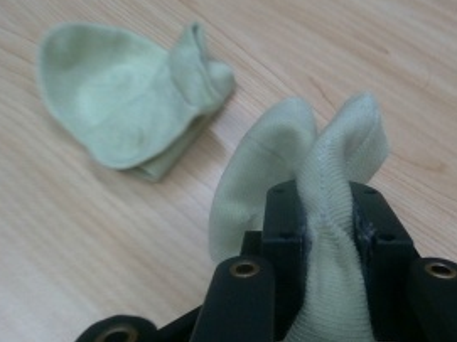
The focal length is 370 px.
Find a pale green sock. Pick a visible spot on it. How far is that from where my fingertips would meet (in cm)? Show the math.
Where the fingertips would meet: pixel (313, 218), depth ≈ 11.2 cm
Pale green sock: pixel (129, 91), depth ≈ 21.1 cm
Forward = object depth − fingertip depth = 21.1 − 11.2 = 9.9 cm
Right of the fingertips ≈ -9.9 cm
Down from the fingertips ≈ -6.7 cm
Distance = √(forward² + right² + down²) = √(9.9² + (-9.9)² + (-6.7)²) = 15.5 cm
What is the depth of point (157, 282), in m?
0.17
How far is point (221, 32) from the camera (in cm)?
24.6
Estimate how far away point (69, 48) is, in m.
0.20
